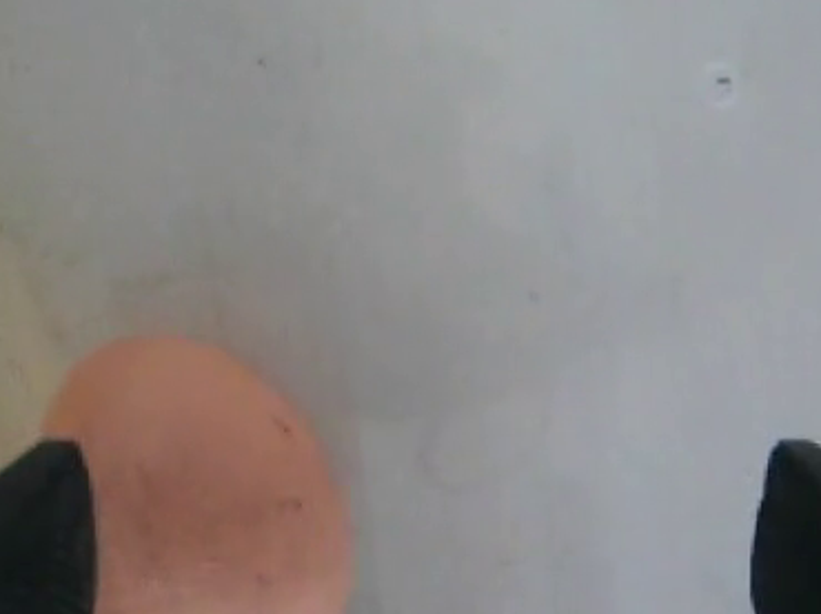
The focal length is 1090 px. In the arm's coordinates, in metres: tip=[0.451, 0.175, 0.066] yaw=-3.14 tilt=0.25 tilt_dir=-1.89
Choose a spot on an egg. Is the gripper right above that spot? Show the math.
Egg: pixel (214, 539)
Where the gripper would land: (400, 376)
Error right in the picture ≈ -0.026 m
Error up in the picture ≈ -0.010 m
Picture right, in the arm's axes = (cos(yaw), sin(yaw)) = (cos(-3.14), sin(-3.14)) = (-1.000, -0.002)
Picture up, in the arm's axes = (-sin(yaw), cos(yaw)) = (0.002, -1.000)
Move = error right · picture right + error up · picture up = -0.026 · (-1.000, -0.002) + (-0.010) · (0.002, -1.000) = (0.026, 0.010) m
Goal = tip + move = (0.451, 0.175) + (0.026, 0.010) = (0.477, 0.185) m
Length of the move = √(0.026² + 0.010²) = 0.028 m
Lined up (within 0.02 m)? 0.028 ≥ 0.02, so no
